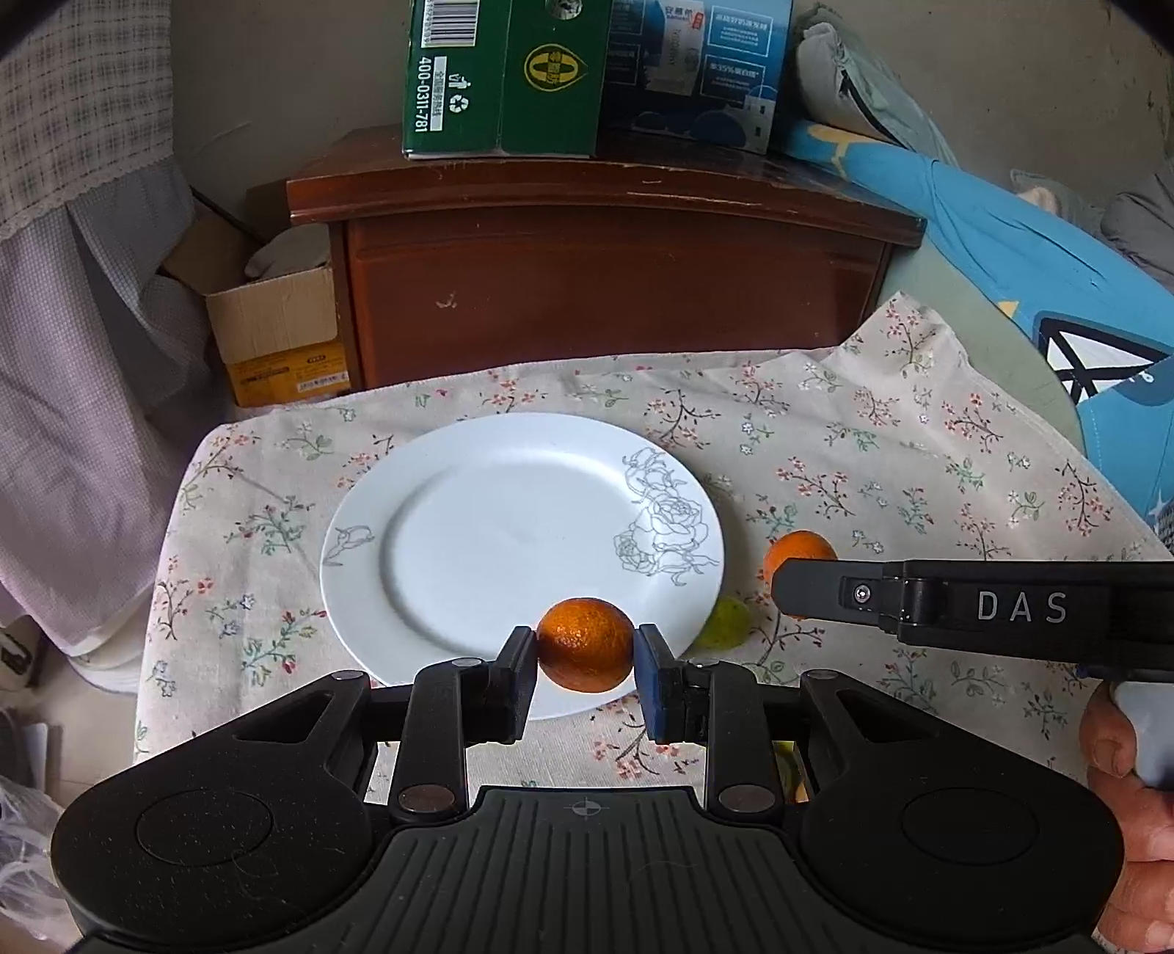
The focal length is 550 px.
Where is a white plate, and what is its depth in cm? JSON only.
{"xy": [486, 521], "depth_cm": 29.9}
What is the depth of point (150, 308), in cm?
33.0
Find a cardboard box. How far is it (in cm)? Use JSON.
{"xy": [503, 78], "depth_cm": 23.8}
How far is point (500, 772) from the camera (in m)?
0.207
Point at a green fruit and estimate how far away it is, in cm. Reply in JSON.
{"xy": [727, 627], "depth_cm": 24.8}
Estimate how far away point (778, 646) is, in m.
0.264
